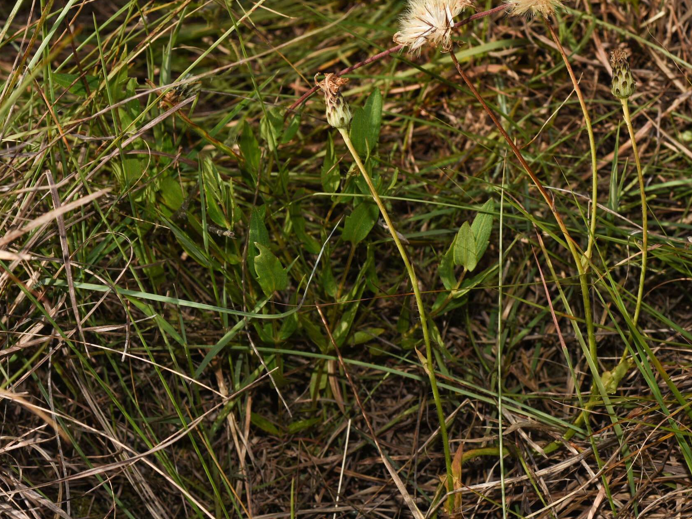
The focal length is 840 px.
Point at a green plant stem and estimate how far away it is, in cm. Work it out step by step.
Pixel: (419, 306)
Edges: (345, 128), (452, 507)
Apparent span = √((452 - 345)² + (507 - 128)²) = 394 px
Actual span ≈ 13.3 cm
Depth = focal length × actual span / apparent span = 840 × 13.3 / 394 = 28.4 cm
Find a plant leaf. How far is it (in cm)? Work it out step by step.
Pixel: (483, 228)
Edges: (476, 263), (488, 200)
Apparent span = √((488 - 476)² + (263 - 200)²) = 64 px
Actual span ≈ 2.5 cm
Depth = focal length × actual span / apparent span = 840 × 2.5 / 64 = 32.8 cm
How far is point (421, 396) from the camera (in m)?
0.369
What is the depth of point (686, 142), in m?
0.433
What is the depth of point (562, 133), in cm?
42.2
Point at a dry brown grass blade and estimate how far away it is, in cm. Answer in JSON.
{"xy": [46, 218], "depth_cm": 23.5}
